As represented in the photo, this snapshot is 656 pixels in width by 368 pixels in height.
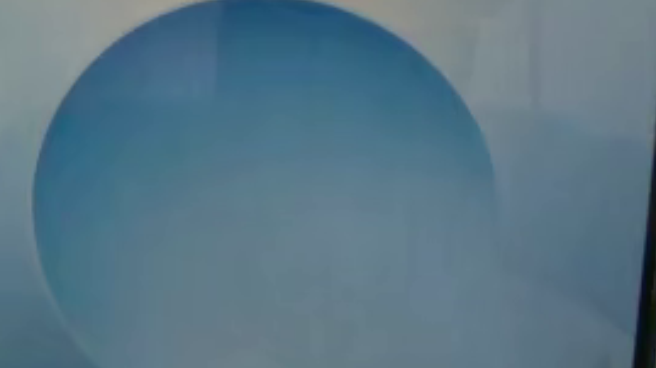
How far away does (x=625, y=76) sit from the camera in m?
0.078

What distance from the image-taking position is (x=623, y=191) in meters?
0.082

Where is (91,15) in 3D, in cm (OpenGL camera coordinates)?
(-2.2, 1.6, -7.5)

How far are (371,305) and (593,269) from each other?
0.078ft

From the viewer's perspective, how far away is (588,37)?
0.252 feet

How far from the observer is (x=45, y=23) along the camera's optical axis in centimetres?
7.5

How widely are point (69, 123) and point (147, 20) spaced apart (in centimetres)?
1.3

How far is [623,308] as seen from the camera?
0.087m

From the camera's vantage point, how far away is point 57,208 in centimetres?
8.1

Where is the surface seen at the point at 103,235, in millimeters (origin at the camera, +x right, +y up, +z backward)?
(-23, -5, -82)

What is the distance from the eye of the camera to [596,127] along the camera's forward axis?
80 millimetres

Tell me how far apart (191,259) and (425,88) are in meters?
0.030

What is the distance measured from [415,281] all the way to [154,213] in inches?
1.11

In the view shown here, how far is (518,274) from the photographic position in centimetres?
8.4

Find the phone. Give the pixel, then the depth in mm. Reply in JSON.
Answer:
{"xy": [296, 222], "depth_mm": 82}
